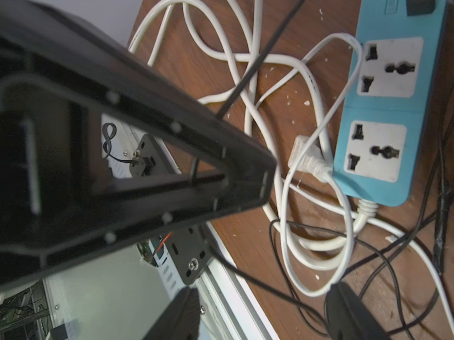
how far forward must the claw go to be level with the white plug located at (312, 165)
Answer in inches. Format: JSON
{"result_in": 3.9}
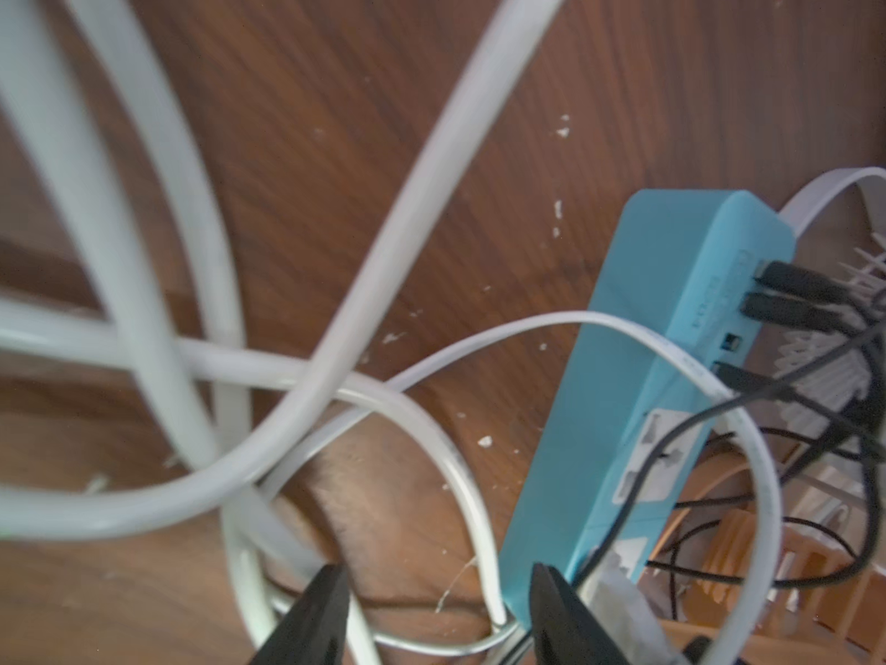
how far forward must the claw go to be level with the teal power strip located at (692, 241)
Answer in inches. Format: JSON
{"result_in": 2.3}
